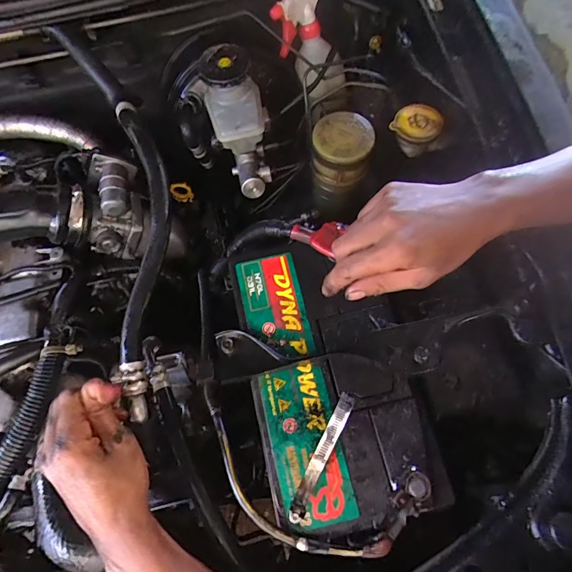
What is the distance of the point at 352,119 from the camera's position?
478mm

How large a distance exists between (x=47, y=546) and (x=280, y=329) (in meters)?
0.296

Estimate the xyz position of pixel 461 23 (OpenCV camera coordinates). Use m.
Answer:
(0.257, -0.383, 0.549)

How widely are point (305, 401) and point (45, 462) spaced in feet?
0.764

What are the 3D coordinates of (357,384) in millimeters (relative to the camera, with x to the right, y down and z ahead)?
(72, 99, 379)

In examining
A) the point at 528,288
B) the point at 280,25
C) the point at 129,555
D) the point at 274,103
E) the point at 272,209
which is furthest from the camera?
the point at 272,209

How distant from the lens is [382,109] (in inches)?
21.97

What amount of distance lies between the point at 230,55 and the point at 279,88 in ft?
0.395

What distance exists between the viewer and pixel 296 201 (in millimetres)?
721

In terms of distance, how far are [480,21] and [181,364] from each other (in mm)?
668

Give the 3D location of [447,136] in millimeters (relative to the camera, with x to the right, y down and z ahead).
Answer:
(223, -207, 520)

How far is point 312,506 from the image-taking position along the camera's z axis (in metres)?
0.347

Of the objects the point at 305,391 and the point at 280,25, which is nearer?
the point at 305,391

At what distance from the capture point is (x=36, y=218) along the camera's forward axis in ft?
1.600

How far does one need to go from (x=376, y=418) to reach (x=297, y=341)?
0.360ft

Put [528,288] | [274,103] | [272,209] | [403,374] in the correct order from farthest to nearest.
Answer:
[272,209]
[274,103]
[528,288]
[403,374]

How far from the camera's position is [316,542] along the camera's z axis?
333 millimetres

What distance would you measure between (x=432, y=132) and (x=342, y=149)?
127mm

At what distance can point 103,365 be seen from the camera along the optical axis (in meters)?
0.469

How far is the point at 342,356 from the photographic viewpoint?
380 millimetres

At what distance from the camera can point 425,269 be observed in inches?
12.86

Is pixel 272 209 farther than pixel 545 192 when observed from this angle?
Yes

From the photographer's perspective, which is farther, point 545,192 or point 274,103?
point 274,103
